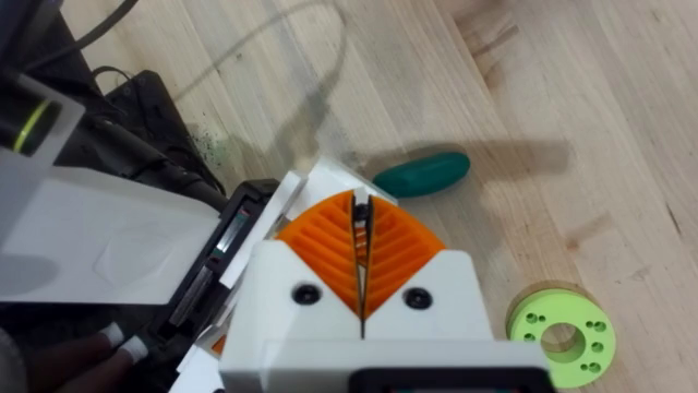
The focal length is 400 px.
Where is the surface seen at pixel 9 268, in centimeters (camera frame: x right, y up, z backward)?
(-12.5, -2.8, -14.5)

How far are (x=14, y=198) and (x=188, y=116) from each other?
0.301 meters

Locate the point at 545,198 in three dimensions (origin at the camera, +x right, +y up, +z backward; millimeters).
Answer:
(176, -7, -365)

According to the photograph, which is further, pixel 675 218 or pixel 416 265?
pixel 675 218

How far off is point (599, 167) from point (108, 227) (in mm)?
375

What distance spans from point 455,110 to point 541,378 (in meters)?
0.313

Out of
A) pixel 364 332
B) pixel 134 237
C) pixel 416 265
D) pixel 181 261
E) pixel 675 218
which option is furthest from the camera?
pixel 675 218

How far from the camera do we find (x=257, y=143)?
0.409 meters

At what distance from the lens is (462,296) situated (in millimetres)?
115

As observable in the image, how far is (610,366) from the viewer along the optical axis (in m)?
0.371

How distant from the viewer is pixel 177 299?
0.713 feet

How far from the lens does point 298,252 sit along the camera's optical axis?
0.437 ft

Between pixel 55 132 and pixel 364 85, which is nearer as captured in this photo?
pixel 55 132

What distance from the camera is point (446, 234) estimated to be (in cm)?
38.5

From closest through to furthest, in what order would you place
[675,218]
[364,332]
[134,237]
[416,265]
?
[364,332], [416,265], [134,237], [675,218]

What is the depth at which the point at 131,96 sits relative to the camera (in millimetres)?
413

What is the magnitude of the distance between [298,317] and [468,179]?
0.983 ft

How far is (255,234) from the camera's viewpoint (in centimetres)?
20.8

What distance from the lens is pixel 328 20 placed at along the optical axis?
384 millimetres

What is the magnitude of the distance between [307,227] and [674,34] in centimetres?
37.4

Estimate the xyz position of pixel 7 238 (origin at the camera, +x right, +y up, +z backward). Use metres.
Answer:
(-0.122, -0.017, -0.140)

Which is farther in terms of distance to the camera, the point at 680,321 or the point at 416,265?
the point at 680,321

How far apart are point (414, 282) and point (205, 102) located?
0.362m
